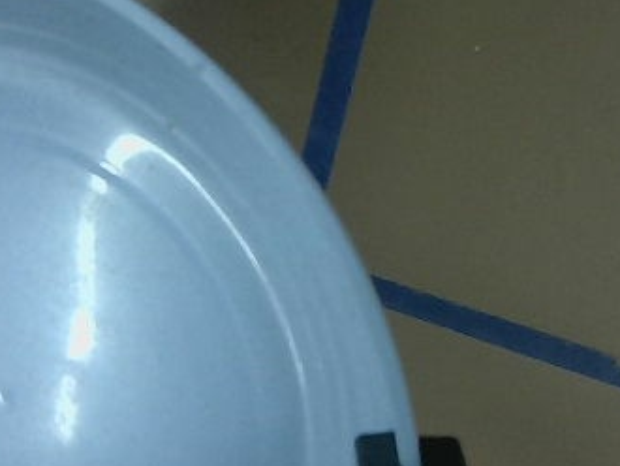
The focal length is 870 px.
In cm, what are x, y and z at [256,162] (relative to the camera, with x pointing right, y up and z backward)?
(-1.0, 1.3, -16.6)

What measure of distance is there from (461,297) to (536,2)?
93mm

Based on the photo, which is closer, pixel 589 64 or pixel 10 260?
pixel 10 260

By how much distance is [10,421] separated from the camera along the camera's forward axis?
189 mm

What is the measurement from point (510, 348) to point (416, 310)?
32 mm

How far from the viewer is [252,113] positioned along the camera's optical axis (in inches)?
6.32

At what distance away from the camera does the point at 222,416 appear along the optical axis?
7.30 inches

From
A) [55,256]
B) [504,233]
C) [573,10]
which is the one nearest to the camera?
[55,256]

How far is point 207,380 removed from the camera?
18.4 centimetres

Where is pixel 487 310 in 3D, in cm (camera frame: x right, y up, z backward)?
(5.5, -2.4, -27.2)

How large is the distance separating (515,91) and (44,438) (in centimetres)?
15.1

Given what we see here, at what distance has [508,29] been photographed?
0.778 ft

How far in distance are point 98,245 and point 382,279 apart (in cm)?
11.7

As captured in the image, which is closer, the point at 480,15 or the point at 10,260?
the point at 10,260

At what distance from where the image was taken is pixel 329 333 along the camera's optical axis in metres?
0.17

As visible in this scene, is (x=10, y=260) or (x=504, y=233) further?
(x=504, y=233)

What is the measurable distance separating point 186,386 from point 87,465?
27 millimetres

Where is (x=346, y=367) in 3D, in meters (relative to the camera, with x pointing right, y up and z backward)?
(0.007, -0.026, -0.174)

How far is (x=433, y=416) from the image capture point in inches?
11.52

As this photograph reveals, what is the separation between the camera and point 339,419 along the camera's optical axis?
0.18 metres

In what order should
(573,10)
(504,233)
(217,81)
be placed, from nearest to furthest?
(217,81) → (573,10) → (504,233)

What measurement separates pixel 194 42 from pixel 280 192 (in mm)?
111

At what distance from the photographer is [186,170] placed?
17.5 centimetres
